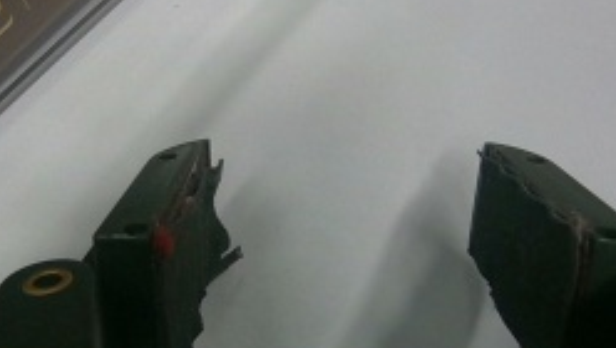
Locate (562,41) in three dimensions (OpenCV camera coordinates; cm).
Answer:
(6.5, -3.4, 13.9)

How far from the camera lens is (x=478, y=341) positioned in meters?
0.107

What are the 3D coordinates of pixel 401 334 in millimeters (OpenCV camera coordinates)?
(18, 31, 106)

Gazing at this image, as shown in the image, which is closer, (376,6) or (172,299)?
(172,299)

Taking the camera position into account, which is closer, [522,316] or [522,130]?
[522,316]

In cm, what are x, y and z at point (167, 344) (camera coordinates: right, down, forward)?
(-1.9, 2.2, 7.1)

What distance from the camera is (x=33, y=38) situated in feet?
0.375

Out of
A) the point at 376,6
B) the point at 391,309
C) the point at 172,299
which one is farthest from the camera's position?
the point at 376,6

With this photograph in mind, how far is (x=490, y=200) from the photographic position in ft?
0.289

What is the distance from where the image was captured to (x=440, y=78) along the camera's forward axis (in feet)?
0.431

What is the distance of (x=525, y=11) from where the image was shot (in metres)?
0.142

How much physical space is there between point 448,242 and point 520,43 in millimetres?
58

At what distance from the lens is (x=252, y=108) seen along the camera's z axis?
0.408 feet

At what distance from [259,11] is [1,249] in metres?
0.080

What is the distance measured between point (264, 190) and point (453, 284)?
1.72 inches

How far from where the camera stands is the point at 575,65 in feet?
0.446

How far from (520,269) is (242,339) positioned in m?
0.053

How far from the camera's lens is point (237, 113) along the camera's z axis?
12.3 centimetres

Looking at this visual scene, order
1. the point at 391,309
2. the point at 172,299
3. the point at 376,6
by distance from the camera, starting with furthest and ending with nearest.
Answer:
1. the point at 376,6
2. the point at 391,309
3. the point at 172,299

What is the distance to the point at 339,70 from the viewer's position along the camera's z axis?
0.427ft

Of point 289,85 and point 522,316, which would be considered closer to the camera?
point 522,316

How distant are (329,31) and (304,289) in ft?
0.213
